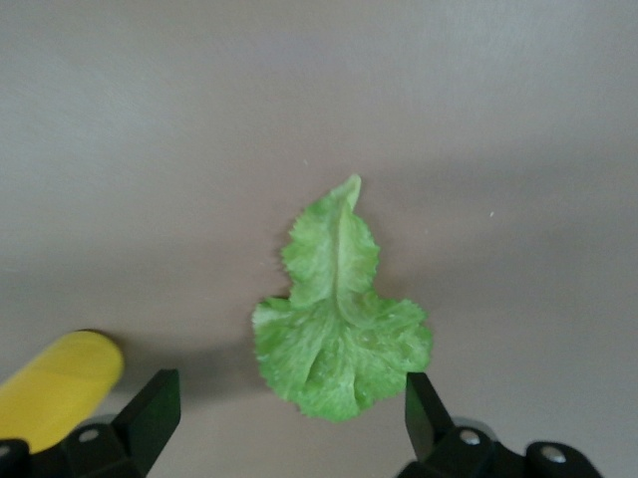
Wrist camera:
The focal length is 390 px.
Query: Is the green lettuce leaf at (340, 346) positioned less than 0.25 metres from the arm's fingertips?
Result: yes
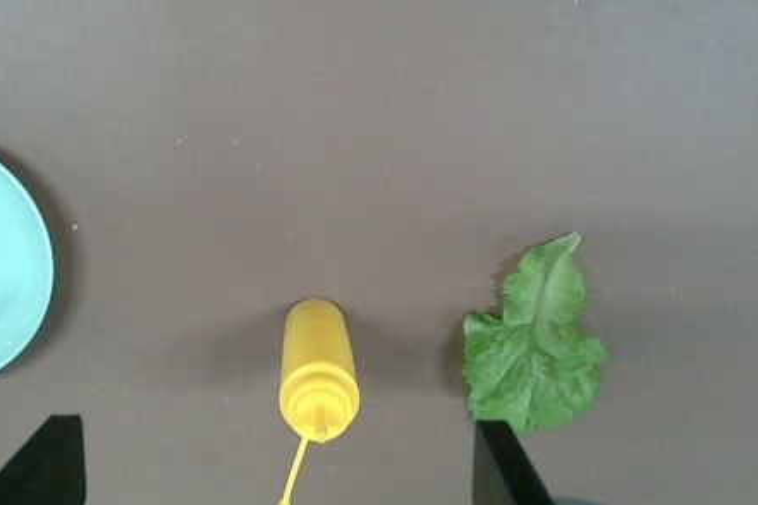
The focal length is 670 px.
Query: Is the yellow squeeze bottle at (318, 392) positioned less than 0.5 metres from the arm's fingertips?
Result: yes
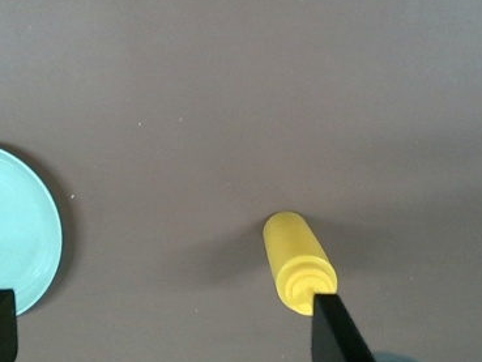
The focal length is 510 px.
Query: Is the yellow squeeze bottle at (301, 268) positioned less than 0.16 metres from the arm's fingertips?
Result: no
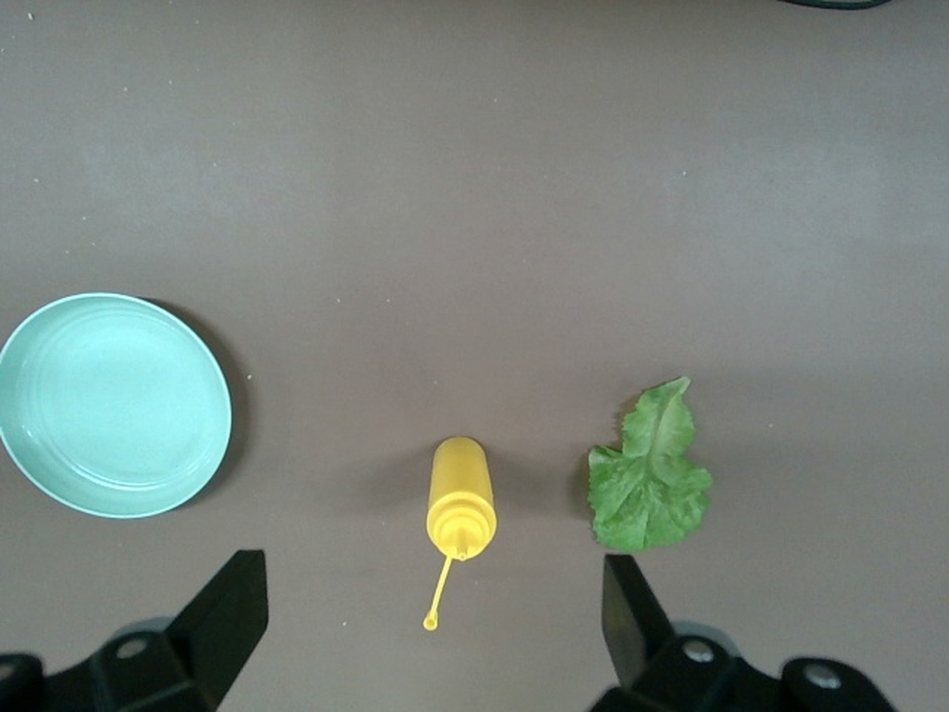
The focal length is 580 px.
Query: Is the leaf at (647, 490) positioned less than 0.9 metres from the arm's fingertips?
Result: yes
